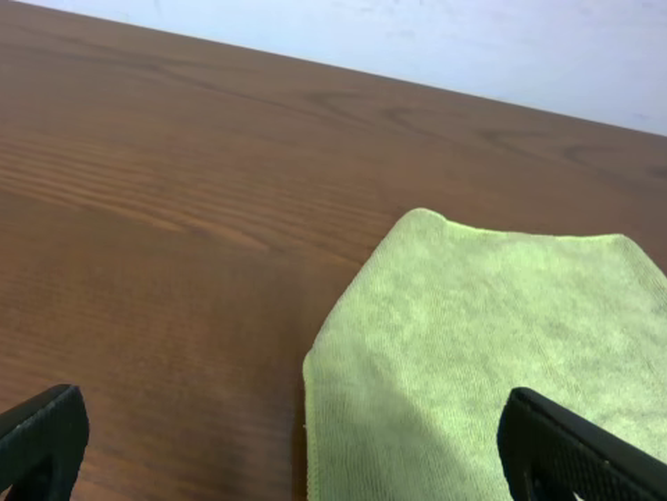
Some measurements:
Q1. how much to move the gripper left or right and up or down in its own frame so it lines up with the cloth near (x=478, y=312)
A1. right by 13.0 cm / down by 10.0 cm

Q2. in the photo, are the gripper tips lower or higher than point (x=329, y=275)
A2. lower

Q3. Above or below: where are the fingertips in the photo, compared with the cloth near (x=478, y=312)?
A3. below

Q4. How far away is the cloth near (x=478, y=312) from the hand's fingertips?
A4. 24.9 cm

